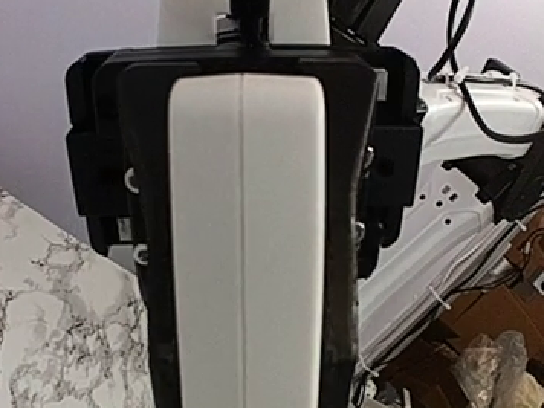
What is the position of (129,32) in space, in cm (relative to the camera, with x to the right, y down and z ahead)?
(-16.1, -19.6, 55.1)

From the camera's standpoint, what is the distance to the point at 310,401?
6.8 centimetres

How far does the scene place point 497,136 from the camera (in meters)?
0.34

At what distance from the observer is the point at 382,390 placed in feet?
2.66

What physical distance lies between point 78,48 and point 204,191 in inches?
22.02

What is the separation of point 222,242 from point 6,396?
0.36 meters

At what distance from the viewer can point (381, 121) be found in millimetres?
150

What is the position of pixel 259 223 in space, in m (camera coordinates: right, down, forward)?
(-0.002, 0.002, 0.064)

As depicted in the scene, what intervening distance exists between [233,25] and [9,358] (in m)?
0.35

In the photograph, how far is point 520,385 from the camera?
1.86 m

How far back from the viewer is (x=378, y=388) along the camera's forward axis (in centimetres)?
81.7

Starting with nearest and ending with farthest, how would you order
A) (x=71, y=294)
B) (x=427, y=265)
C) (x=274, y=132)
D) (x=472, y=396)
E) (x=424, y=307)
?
1. (x=274, y=132)
2. (x=427, y=265)
3. (x=71, y=294)
4. (x=424, y=307)
5. (x=472, y=396)

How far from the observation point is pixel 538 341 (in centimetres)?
249.0

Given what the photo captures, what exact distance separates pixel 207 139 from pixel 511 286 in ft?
2.65

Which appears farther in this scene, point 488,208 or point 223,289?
point 488,208

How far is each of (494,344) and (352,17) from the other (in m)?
2.00

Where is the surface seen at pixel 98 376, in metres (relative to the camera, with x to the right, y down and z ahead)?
(-0.156, 0.156, 0.430)

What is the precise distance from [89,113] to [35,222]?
0.46 metres

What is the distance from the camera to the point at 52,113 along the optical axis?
57.1 cm

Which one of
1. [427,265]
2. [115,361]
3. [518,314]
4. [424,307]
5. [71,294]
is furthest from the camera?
[518,314]

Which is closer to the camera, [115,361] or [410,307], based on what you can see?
[115,361]

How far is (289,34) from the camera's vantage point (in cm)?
13.8

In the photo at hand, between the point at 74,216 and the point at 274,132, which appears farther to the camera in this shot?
the point at 74,216
